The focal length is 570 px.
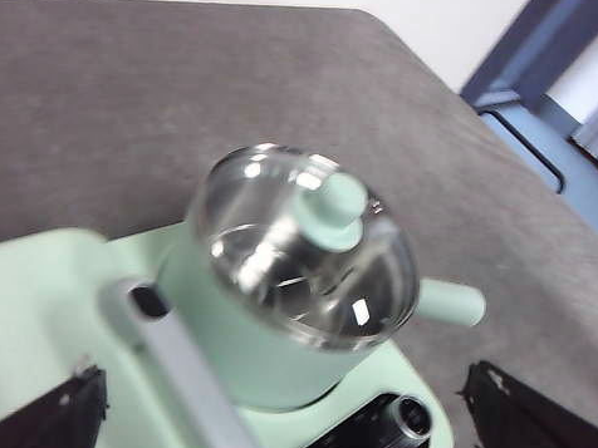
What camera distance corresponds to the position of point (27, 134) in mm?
507

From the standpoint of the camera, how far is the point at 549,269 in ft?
2.493

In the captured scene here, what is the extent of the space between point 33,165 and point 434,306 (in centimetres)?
35.2

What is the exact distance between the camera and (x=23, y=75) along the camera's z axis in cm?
55.4

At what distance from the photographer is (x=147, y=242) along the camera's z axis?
16.34 inches

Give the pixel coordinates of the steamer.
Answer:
(298, 282)

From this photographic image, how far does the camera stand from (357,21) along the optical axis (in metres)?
1.024

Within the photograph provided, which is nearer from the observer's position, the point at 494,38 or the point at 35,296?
the point at 35,296

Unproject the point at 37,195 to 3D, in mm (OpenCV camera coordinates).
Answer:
(-216, -24, 469)

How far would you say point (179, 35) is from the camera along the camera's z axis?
72.8 cm

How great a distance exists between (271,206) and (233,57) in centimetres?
41.0

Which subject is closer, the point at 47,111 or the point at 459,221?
the point at 47,111

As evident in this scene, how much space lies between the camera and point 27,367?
0.935 feet

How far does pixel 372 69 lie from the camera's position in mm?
924

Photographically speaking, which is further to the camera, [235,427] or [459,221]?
[459,221]

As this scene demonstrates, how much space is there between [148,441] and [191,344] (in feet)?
0.172

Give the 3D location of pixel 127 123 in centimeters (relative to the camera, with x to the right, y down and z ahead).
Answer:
(-17.3, -10.1, 57.6)

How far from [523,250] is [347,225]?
0.498 meters
